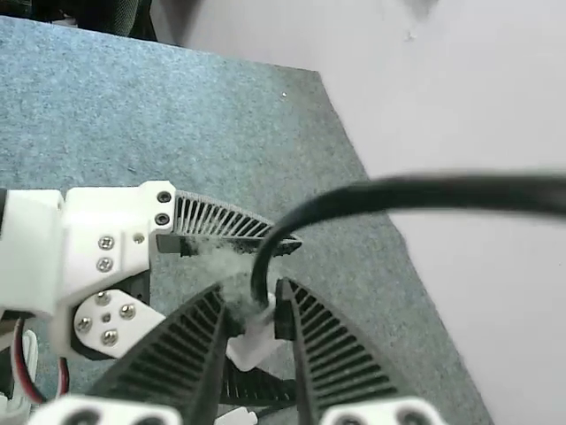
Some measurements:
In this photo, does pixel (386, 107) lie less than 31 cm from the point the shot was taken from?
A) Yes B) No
B
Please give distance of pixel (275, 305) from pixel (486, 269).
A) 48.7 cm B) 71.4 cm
A
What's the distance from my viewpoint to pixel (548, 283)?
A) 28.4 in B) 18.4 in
B
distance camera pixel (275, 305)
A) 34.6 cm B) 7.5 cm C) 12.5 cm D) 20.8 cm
C
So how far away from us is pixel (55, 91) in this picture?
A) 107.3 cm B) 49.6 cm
B
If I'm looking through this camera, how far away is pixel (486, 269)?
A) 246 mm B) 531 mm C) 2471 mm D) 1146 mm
B
